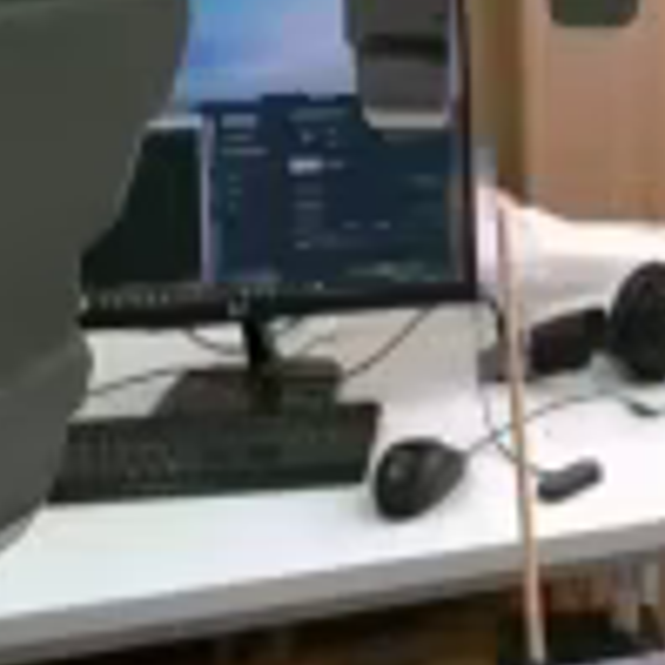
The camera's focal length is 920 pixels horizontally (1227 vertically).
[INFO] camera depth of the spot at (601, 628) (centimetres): 113
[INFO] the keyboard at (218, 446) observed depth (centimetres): 94
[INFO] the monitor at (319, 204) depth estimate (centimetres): 106
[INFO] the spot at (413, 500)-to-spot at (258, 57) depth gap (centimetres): 28
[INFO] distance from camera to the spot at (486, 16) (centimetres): 264
